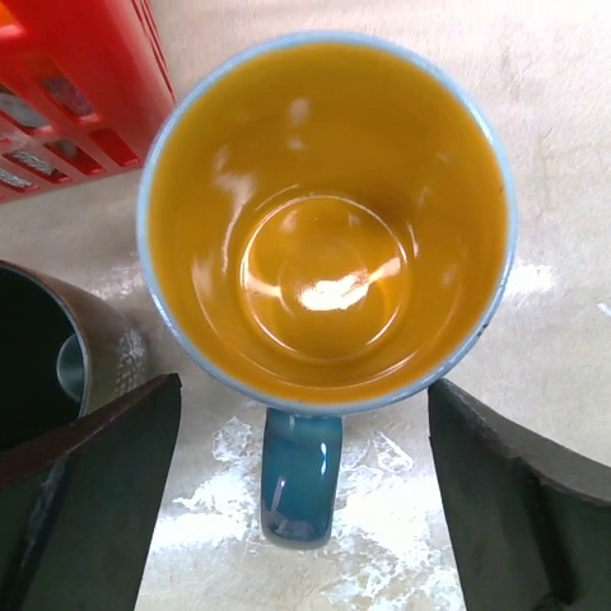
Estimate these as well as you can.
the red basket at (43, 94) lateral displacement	2.7 inches left.
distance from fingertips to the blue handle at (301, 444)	1.3 inches.
